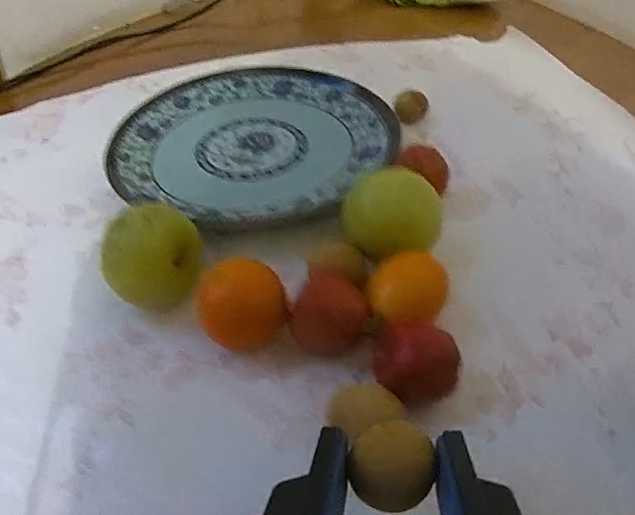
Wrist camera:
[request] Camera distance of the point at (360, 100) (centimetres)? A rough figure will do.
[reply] 31 centimetres.
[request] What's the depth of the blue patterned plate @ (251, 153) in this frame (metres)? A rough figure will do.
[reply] 0.28 metres.
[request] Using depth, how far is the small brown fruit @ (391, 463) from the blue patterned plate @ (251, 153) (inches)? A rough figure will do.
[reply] 8 inches.
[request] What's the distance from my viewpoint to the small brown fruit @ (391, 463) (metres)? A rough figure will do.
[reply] 0.10 metres.
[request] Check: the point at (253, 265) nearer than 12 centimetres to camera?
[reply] No.
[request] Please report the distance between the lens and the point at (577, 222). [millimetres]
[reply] 250 millimetres.
